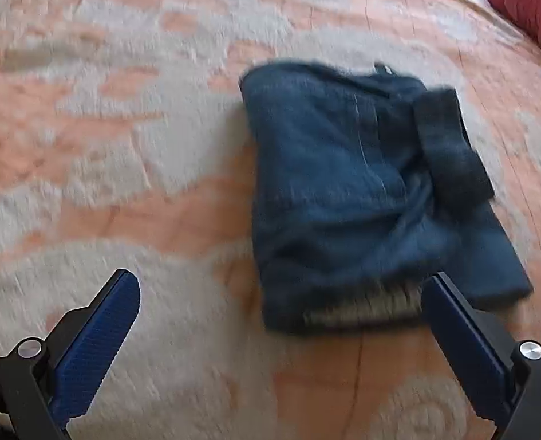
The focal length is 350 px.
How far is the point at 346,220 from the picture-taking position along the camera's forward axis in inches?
6.29

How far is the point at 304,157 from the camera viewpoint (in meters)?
0.19

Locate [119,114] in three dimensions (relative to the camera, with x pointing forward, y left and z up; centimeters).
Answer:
(24.7, 11.8, 7.9)

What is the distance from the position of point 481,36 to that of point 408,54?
0.28 meters

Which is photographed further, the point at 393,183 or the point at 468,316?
the point at 393,183

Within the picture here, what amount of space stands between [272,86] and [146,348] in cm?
17.8

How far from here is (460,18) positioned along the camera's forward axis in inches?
20.79

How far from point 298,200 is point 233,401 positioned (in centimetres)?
10.4

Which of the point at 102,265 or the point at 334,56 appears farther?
the point at 334,56

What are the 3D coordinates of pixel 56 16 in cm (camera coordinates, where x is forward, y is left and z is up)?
(31.2, 26.3, 23.4)

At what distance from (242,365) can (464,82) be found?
1.422 feet

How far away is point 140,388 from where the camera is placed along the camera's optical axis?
0.15 meters

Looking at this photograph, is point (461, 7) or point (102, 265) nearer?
point (102, 265)

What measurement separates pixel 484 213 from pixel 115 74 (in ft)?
1.08

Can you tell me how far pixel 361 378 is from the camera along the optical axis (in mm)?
166

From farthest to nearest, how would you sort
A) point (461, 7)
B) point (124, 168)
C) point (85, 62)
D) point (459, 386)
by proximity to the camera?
point (461, 7)
point (85, 62)
point (124, 168)
point (459, 386)

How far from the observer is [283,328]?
0.18 meters

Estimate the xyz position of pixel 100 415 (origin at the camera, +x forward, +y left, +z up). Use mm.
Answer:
(137, 81, -97)

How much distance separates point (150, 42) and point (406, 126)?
26.2 cm

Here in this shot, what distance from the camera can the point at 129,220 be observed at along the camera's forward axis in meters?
0.20

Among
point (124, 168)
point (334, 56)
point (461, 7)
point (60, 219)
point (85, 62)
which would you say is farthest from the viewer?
point (461, 7)

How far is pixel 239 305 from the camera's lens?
18.2cm

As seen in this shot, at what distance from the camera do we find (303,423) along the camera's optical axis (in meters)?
0.15
